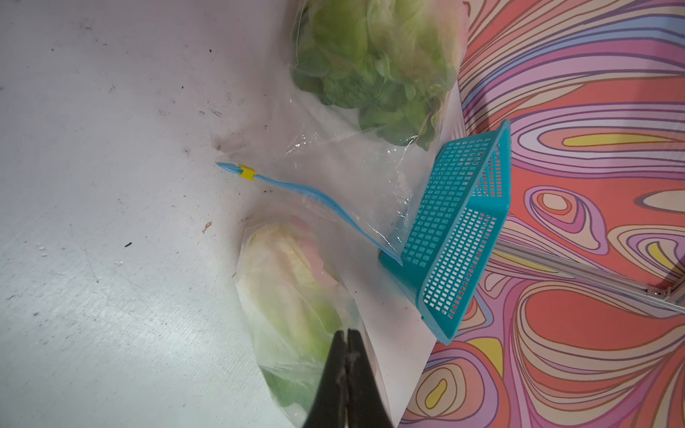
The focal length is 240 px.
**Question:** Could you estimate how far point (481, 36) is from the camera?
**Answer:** 43.0 centimeters

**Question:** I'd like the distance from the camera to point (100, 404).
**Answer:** 19.2 centimeters

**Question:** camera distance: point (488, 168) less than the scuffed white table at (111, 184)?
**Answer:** no

